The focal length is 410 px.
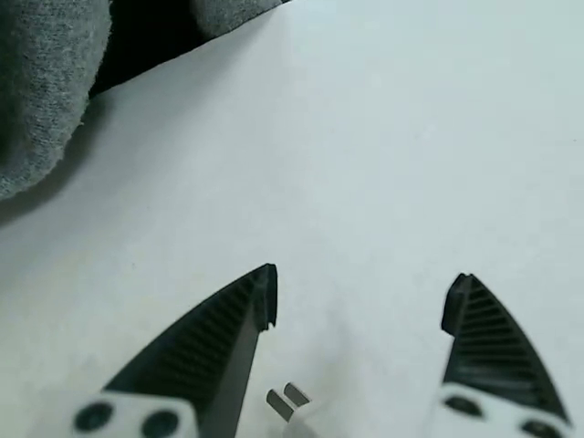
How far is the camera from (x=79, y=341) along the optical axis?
0.723 feet

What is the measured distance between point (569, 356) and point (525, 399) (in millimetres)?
115

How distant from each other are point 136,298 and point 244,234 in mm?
68

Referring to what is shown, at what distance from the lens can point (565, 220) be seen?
195 mm

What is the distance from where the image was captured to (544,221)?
0.197 meters

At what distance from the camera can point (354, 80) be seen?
0.283 m

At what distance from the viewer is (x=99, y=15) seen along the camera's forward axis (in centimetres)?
24.5

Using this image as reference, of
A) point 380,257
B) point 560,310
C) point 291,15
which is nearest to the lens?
point 560,310

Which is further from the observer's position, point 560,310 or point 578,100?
point 578,100

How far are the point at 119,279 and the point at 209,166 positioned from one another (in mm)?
89

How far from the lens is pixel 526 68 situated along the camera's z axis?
25.1 centimetres

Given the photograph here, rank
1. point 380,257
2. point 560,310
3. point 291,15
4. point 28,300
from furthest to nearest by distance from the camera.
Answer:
1. point 291,15
2. point 28,300
3. point 380,257
4. point 560,310

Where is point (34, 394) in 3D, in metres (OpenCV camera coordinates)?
(-0.128, 0.092, 0.210)

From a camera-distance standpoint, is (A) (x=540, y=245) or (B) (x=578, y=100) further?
(B) (x=578, y=100)

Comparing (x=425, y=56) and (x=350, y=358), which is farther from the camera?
(x=425, y=56)

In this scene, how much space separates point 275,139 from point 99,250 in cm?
12.9

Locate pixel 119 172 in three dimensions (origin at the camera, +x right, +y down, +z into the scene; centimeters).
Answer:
(-11.6, -2.9, 28.9)

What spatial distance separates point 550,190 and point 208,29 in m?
0.290

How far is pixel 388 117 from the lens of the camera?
10.12 inches

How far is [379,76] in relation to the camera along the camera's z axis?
0.917 ft

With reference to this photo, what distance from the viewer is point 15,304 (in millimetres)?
246

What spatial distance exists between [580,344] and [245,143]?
0.679ft

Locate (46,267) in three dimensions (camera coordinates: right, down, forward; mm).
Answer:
(-148, 33, 256)
